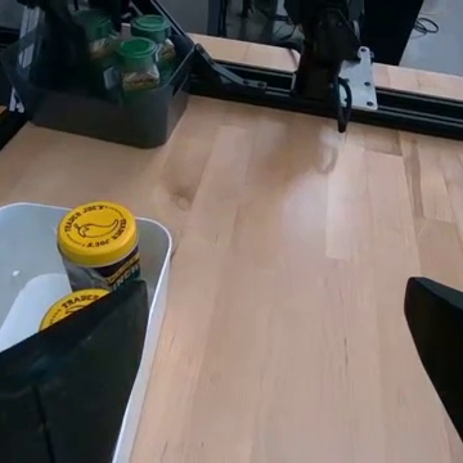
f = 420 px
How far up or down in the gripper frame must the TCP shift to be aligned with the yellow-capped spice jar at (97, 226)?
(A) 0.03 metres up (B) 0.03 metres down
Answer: (B) 0.03 metres down
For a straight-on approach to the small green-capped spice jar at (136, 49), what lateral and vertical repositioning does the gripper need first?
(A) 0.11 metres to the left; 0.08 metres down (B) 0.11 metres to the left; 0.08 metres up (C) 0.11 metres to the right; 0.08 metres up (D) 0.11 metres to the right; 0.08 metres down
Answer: (B) 0.11 metres to the left; 0.08 metres up
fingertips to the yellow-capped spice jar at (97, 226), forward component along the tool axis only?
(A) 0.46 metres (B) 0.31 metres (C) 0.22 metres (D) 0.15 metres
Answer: (D) 0.15 metres
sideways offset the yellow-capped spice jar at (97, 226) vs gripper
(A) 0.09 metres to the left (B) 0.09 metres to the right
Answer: (A) 0.09 metres to the left
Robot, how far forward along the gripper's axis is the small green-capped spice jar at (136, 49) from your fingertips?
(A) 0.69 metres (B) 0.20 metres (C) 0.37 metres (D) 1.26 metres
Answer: (C) 0.37 metres
